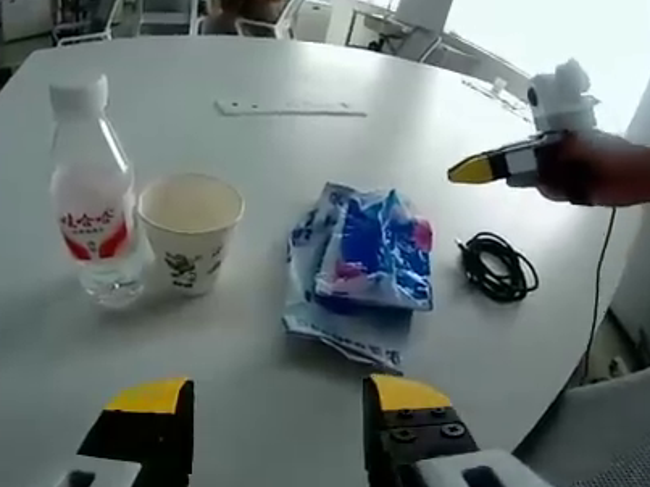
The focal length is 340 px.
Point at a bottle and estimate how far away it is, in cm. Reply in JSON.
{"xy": [92, 179], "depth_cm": 16.4}
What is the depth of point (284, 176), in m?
0.41
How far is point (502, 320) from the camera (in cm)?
30.3
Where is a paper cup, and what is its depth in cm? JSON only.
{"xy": [189, 212], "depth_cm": 25.6}
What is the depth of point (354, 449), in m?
0.20
